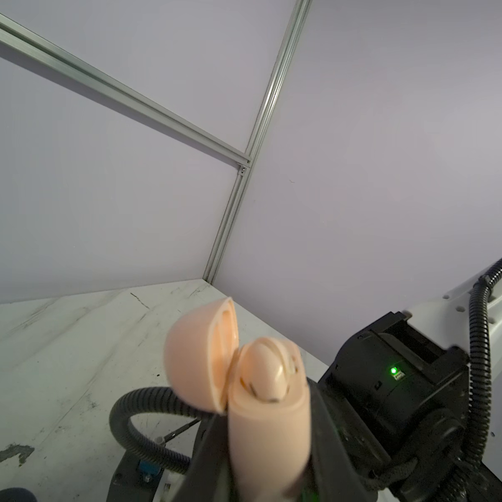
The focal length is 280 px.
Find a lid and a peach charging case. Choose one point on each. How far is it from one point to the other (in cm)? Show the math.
Lid: pixel (201, 352), depth ~ 7.4 cm
Peach charging case: pixel (270, 426), depth ~ 6.6 cm
Offset across the image ~ 2.2 cm
Depth offset = 7.4 - 6.6 = 0.8 cm
Straight-line distance = sqrt(offset across the image**2 + depth offset**2) = sqrt(2.2**2 + 0.8**2) = 2.3 cm
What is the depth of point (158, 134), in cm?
62.0
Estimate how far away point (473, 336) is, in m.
0.188
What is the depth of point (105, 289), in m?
0.673
